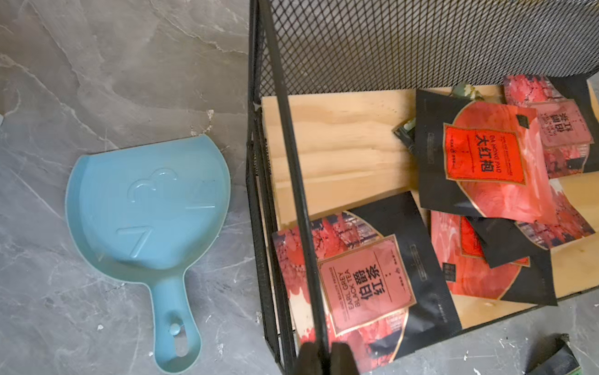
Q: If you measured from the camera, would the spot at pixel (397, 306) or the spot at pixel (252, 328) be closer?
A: The spot at pixel (397, 306) is in front.
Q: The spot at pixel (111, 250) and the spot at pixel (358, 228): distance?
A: I get 0.250 meters.
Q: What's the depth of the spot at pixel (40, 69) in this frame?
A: Close to 0.331 meters.
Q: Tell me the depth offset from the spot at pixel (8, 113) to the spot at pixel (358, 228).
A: Looks like -0.144 meters.
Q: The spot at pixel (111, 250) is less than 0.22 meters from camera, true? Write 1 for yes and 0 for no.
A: 0
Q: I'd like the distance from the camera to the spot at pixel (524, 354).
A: About 0.346 meters from the camera.
